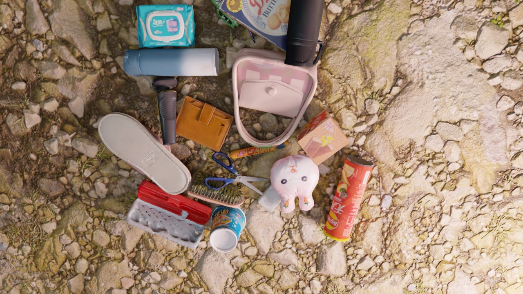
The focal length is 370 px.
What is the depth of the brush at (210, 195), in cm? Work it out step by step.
Edges: (191, 182), (244, 200)
True size parallel to the image plane ≈ 14.6 cm
Size in the image = √((244 − 191)² + (200 − 182)²) = 56 px
Depth = focal length × true size ÷ size in the image = 370 × 14.6 ÷ 56 = 96.5 cm
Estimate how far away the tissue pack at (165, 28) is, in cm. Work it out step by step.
Edges: (137, 25), (195, 25)
True size parallel to the image plane ≈ 13.2 cm
Size in the image = 195 − 137 = 58 px
Depth = focal length × true size ÷ size in the image = 370 × 13.2 ÷ 58 = 84.2 cm
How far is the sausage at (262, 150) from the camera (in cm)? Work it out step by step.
Edges: (229, 155), (289, 143)
True size parallel to the image plane ≈ 15.6 cm
Size in the image = √((289 − 229)² + (155 − 143)²) = 61 px
Depth = focal length × true size ÷ size in the image = 370 × 15.6 ÷ 61 = 94.6 cm
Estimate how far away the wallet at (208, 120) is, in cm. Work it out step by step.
Edges: (178, 113), (227, 133)
True size parallel to the image plane ≈ 13.2 cm
Size in the image = √((227 − 178)² + (133 − 113)²) = 53 px
Depth = focal length × true size ÷ size in the image = 370 × 13.2 ÷ 53 = 92.2 cm
